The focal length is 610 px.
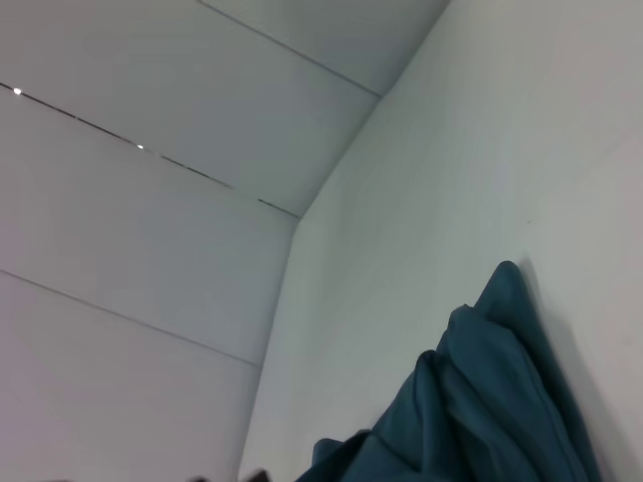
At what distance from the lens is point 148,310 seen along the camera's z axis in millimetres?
1110

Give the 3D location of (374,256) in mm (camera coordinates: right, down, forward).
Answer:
(61, 17, 793)

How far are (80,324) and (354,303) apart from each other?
524mm

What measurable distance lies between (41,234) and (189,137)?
13.19 inches

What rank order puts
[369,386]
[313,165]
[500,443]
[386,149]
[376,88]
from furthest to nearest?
[313,165] → [376,88] → [386,149] → [369,386] → [500,443]

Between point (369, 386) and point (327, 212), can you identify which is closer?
point (369, 386)

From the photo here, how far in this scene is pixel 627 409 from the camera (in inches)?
12.44

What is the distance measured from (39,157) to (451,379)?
40.23 inches

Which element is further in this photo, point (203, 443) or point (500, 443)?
point (203, 443)

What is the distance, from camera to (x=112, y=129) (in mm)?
1243

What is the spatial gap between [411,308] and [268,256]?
710mm

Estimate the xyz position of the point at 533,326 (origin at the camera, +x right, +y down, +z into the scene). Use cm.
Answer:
(13.7, 5.5, 40.6)

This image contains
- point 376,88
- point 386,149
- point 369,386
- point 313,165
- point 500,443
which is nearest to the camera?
point 500,443

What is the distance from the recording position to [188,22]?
1.06 metres

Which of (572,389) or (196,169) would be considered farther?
(196,169)

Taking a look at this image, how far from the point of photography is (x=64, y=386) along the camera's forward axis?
3.222 ft

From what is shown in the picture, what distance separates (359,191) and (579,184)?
1.913 ft

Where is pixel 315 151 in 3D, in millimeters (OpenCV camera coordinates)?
(-24, -188, 1230)

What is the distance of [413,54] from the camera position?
3.433ft

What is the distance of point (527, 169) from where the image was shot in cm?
51.5

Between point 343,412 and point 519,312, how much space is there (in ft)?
1.01

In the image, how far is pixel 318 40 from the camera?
1053 millimetres

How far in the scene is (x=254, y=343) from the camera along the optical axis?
1.17 m
